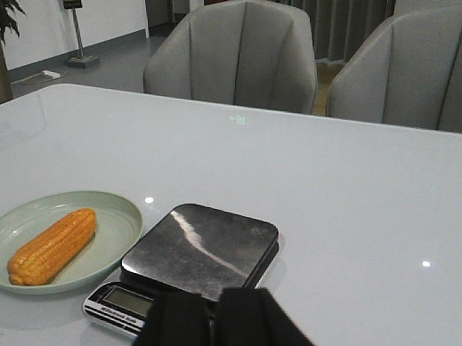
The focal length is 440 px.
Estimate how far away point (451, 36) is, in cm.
100.3
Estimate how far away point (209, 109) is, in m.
0.957
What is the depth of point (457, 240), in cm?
52.7
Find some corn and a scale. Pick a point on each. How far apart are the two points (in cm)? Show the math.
Corn: pixel (36, 262), depth ~ 46.4 cm
Scale: pixel (202, 251), depth ~ 46.8 cm
Offset across the image ~ 17.5 cm
Depth offset = 46.8 - 46.4 = 0.4 cm
Distance = sqrt(offset across the image**2 + depth offset**2) = sqrt(17.5**2 + 0.4**2) = 17.5 cm
